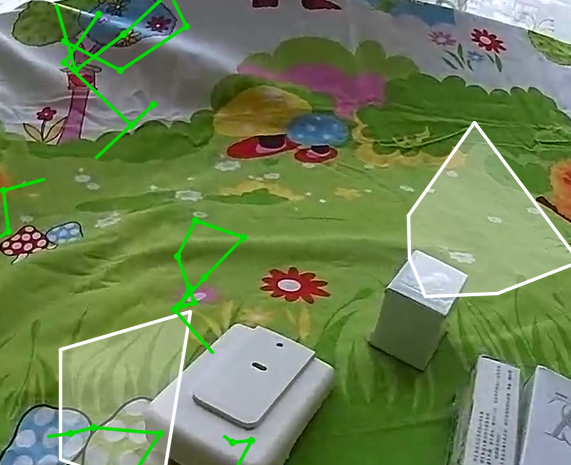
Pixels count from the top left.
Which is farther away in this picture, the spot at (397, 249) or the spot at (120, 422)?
spot at (397, 249)
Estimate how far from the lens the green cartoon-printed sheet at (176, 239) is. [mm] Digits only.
336
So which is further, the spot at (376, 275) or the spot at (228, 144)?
spot at (228, 144)
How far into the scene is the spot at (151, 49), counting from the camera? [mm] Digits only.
453
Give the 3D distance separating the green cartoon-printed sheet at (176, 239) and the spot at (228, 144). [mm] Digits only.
133
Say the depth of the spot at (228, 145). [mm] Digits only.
437
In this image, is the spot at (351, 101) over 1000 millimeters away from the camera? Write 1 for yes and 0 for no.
0
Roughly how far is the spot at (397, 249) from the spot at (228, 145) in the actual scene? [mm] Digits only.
181
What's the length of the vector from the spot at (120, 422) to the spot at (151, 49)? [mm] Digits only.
364
